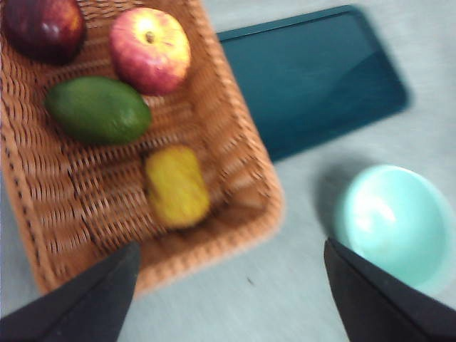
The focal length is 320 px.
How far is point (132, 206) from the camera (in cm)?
29.9
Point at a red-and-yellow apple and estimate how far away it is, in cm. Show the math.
Position in the image: (150, 50)
Edge pixels: (111, 54), (190, 48)
Apparent size = sqrt((190 - 111)^2 + (54 - 48)^2) = 79 px
True size ≈ 6.6 cm
Depth = focal length * true size / apparent size = 320 * 6.6 / 79 = 26.7 cm
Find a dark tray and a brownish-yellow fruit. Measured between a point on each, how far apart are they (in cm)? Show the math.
Dark tray: at (313, 79), depth ≈ 39.4 cm
Brownish-yellow fruit: at (177, 187), depth ≈ 27.3 cm
Offset in the image plane ≈ 19.2 cm
Depth offset = 39.4 - 27.3 = 12.1 cm
Straight-line distance = sqrt(offset in the image plane^2 + depth offset^2) = sqrt(19.2^2 + 12.1^2) = 22.7 cm
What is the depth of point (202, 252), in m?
0.25
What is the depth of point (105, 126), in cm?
26.5
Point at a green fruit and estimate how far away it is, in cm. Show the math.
Position in the image: (98, 110)
Edge pixels: (48, 110), (149, 110)
Apparent size = 149 - 48 = 101 px
True size ≈ 8.3 cm
Depth = focal length * true size / apparent size = 320 * 8.3 / 101 = 26.3 cm
